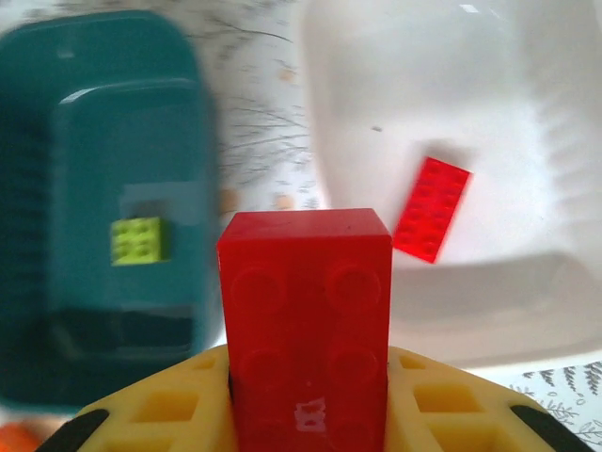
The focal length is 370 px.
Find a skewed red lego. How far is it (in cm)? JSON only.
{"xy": [423, 226], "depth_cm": 23.3}
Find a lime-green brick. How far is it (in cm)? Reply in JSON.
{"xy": [138, 239], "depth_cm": 25.8}
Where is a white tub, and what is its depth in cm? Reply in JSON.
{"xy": [487, 85], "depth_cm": 25.3}
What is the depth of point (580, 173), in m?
0.215
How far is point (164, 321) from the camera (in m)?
0.271
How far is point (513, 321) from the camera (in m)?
0.239
